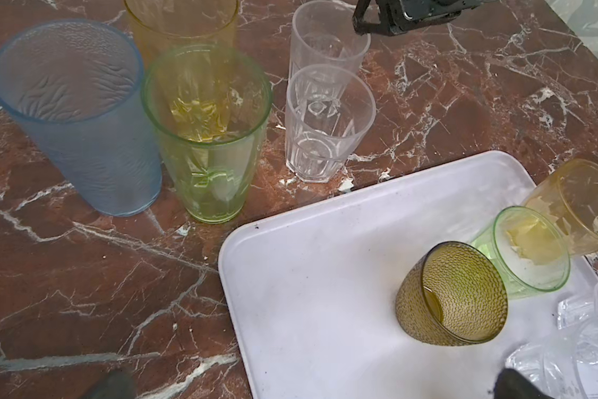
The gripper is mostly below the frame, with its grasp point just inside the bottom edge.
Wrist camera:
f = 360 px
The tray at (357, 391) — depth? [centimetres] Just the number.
30.0
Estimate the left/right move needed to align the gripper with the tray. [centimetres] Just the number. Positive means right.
+3.4
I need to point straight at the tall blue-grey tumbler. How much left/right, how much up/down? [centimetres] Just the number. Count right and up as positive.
(-18.3, +4.0)
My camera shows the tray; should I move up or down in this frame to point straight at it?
down
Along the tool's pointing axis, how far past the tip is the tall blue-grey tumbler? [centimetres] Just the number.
20.6
